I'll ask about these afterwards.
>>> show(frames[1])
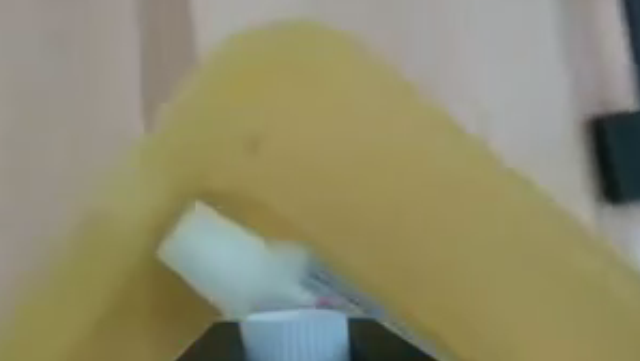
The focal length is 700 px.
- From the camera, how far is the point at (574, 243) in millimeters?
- 198 mm
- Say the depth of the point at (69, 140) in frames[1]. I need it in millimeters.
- 162 mm
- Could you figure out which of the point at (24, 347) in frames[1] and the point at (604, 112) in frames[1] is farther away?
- The point at (604, 112) in frames[1]
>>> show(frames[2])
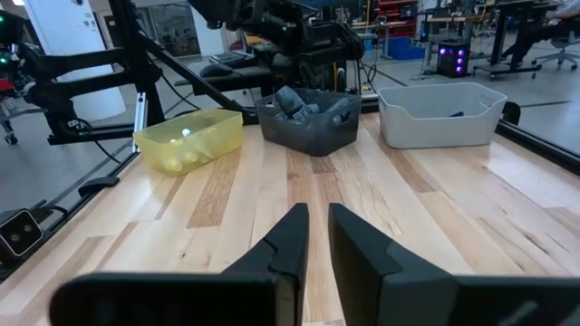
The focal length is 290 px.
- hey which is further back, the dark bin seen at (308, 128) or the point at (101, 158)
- The point at (101, 158)
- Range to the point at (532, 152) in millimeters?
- 477 mm
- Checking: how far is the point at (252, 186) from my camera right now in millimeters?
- 465 mm
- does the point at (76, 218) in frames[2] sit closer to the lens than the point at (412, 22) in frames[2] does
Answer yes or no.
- Yes
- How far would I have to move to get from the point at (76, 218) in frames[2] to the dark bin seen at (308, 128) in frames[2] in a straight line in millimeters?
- 383 mm
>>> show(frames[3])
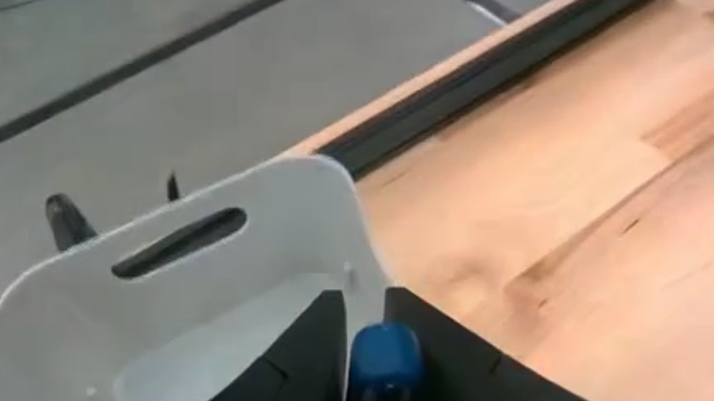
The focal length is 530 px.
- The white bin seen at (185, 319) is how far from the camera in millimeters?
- 241 mm
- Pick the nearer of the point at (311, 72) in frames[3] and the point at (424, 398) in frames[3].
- The point at (424, 398) in frames[3]
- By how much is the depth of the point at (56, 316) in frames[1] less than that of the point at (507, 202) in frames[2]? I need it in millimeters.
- 217 mm
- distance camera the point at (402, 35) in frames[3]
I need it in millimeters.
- 1717 mm
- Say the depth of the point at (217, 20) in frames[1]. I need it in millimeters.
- 182 mm
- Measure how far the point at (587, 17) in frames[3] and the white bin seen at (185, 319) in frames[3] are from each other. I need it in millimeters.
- 309 mm
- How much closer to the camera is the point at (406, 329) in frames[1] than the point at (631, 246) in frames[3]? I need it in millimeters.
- 89 mm
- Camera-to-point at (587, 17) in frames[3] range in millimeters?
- 355 mm
